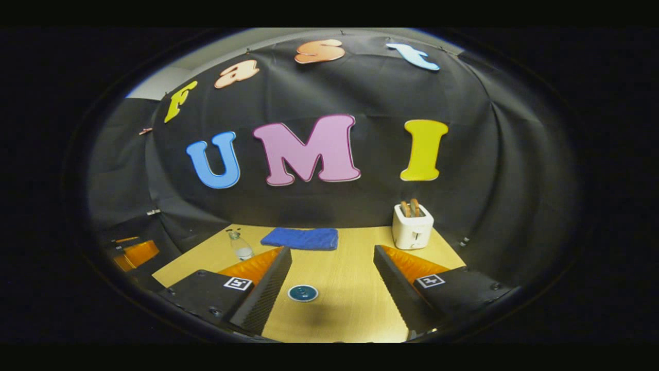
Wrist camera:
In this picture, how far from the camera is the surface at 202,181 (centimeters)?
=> It's 63.9 cm away.
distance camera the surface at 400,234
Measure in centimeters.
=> The depth is 57.2 cm.
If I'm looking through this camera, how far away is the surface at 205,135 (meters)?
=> 0.557 m or so.
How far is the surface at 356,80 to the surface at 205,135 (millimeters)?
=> roughly 691 mm
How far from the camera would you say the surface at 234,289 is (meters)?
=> About 0.061 m from the camera.
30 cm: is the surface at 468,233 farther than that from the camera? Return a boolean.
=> true
